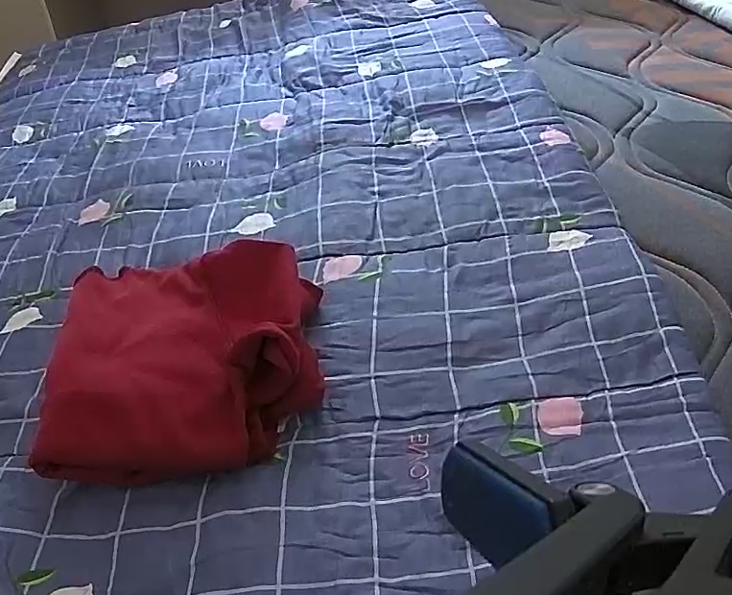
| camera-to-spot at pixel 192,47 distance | 1312 mm. |
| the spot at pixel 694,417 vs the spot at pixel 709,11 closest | The spot at pixel 694,417. |
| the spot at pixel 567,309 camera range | 661 mm. |
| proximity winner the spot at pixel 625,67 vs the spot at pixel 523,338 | The spot at pixel 523,338. |
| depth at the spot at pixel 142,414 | 551 mm. |
